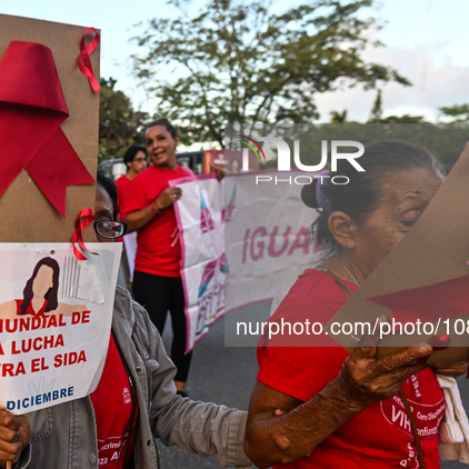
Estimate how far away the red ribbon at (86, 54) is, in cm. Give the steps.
Edges: (94, 28), (94, 92)
Real span ≈ 13.3 cm
Apparent span = 92 - 28 = 64 px
Focal length ≈ 510 px
Depth = focal length · real span / apparent span = 510 · 13.3 / 64 = 106.0 cm
